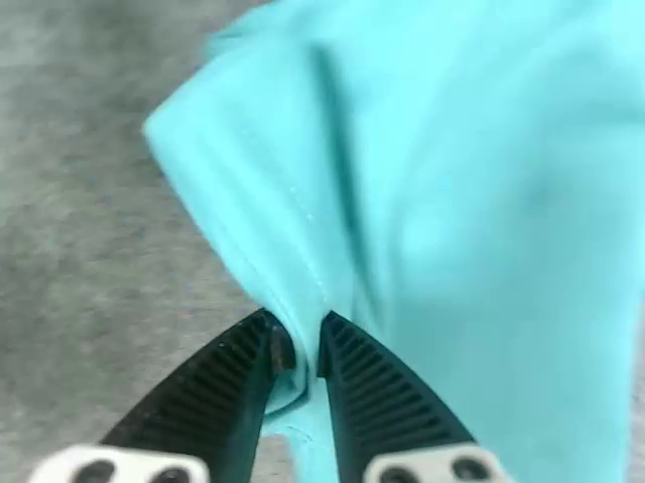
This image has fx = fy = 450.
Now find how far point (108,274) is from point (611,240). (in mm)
My estimate is 173 millimetres.
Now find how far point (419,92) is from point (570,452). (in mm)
My estimate is 157 millimetres.
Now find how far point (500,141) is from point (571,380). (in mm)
My estimate is 98 millimetres.
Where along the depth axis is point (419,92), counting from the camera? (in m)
It's about 0.135 metres away.
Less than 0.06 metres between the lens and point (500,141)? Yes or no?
No.
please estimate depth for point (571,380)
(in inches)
Approximately 6.8 inches.
